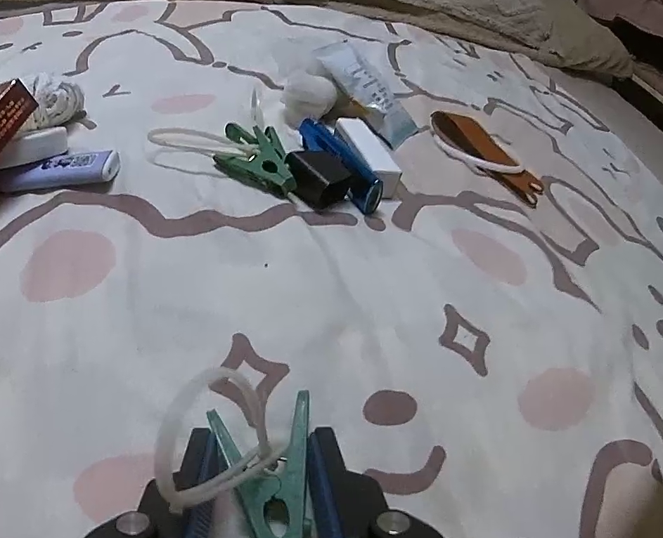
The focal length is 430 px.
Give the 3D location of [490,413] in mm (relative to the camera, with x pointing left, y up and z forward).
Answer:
(-66, -55, 159)

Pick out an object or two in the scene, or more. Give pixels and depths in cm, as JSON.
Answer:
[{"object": "green clothes peg", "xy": [273, 494], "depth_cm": 10.9}, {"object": "white box", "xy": [368, 149], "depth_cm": 25.9}, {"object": "brown case", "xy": [485, 152], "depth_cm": 33.1}, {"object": "patterned bedspread", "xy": [136, 342], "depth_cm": 14.1}, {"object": "black cube", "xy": [320, 180], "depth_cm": 21.8}, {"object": "purple tube", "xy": [59, 169], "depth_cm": 19.1}]

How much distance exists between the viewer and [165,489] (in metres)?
0.079

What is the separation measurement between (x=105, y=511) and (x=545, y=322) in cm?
21.7

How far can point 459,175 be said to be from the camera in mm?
312

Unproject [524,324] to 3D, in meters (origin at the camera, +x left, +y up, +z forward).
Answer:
(-0.099, -0.025, 0.205)

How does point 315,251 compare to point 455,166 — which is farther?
point 455,166

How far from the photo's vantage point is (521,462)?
0.146 metres

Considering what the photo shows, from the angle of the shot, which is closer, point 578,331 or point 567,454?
point 567,454

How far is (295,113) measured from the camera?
11.37 inches

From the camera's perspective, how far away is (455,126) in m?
0.337

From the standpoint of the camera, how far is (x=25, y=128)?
0.204 meters

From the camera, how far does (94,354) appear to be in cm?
13.3

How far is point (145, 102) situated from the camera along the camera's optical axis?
26.9cm

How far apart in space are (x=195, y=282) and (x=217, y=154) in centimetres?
9.5

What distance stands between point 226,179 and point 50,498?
174 millimetres

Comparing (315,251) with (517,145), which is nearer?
(315,251)

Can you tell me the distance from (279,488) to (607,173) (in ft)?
1.731
